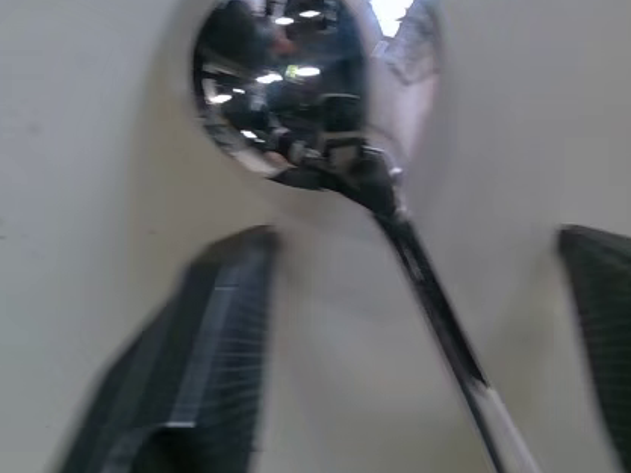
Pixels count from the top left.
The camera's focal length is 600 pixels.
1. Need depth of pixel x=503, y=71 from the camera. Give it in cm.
10.0
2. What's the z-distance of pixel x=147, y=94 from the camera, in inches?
4.0
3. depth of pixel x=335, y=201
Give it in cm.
10.1
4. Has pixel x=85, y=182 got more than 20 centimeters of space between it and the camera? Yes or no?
No.
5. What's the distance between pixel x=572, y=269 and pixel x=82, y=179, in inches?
3.3
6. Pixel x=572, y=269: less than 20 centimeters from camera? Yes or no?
Yes.
